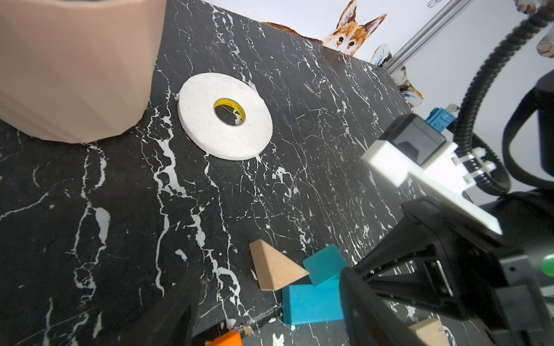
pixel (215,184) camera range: 21 cm
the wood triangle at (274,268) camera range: 17 cm
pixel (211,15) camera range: 33 cm
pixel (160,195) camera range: 18 cm
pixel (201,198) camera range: 19 cm
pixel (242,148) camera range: 23 cm
